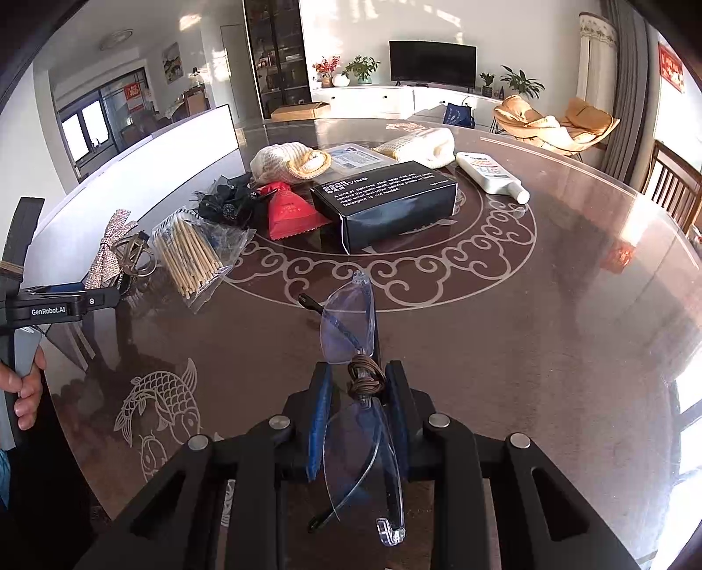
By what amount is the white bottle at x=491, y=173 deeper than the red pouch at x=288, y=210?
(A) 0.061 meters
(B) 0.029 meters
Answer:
(A) 0.061 meters
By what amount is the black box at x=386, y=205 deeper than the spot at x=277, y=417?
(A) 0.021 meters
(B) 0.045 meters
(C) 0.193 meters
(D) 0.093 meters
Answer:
(D) 0.093 meters
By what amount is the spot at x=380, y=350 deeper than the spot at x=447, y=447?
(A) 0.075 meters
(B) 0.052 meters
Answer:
(A) 0.075 meters
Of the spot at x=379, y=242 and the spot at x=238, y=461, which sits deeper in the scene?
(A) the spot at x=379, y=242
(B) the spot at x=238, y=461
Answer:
(A) the spot at x=379, y=242
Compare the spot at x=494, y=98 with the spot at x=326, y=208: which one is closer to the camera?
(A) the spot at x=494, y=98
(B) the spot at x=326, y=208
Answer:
(B) the spot at x=326, y=208
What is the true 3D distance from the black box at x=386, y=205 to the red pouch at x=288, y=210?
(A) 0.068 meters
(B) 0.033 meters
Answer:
(A) 0.068 meters
